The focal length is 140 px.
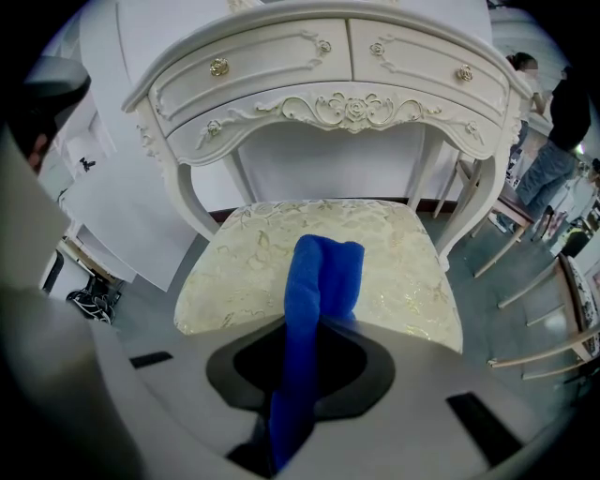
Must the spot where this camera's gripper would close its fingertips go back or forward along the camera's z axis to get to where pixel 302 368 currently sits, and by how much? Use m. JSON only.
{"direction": "back", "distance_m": 0.030}

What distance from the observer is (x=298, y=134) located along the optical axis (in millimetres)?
538

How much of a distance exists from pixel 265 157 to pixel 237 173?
16.1 cm

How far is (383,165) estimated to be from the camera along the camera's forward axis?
0.608 meters

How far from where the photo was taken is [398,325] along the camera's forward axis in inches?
3.67

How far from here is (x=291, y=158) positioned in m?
0.630

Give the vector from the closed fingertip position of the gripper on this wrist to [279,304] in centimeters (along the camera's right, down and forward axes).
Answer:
(-1.4, 0.3, 1.6)

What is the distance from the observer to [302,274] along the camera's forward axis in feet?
0.328

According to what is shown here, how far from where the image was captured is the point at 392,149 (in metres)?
0.538

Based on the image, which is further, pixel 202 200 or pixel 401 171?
pixel 202 200

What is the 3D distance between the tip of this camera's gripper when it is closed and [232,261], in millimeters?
102

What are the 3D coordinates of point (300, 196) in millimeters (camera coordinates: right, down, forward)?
(-11, -271, 795)

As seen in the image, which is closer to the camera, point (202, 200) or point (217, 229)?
point (217, 229)

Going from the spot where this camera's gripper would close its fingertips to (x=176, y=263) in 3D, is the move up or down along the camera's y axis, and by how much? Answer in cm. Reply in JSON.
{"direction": "down", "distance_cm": 8.0}

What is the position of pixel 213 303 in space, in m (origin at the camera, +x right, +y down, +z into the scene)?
(-0.095, 0.064, 0.130)

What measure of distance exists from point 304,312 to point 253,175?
2.583ft

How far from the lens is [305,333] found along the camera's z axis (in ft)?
0.272

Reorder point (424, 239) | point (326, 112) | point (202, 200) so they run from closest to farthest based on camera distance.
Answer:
1. point (424, 239)
2. point (326, 112)
3. point (202, 200)

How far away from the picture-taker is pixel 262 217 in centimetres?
21.3

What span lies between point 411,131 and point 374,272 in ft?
2.504

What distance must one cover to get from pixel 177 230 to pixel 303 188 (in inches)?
33.28

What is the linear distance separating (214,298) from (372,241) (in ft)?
0.619

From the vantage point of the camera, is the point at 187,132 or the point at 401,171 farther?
the point at 401,171

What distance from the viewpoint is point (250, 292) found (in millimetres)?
133

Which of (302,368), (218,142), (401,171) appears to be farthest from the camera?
(401,171)

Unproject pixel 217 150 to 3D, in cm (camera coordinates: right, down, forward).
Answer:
(-16.3, -17.9, 22.0)

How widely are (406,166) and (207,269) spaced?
2.964 feet
